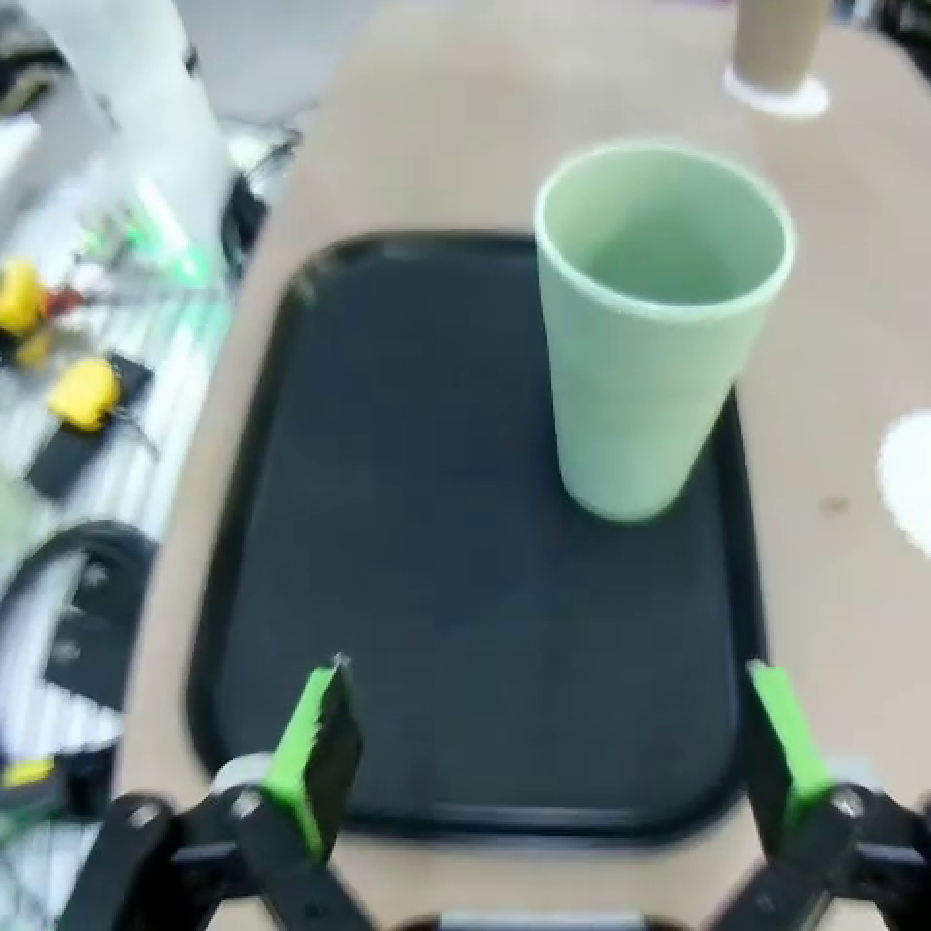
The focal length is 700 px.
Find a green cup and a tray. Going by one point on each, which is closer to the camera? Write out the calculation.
Green cup: pixel (662, 321), depth ~ 19.8 cm
Tray: pixel (414, 584), depth ~ 32.7 cm
Comparison: 19.8 < 32.7
Closer to the camera: green cup
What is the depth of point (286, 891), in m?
0.076
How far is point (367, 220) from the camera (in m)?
0.448
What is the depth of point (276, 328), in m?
0.391
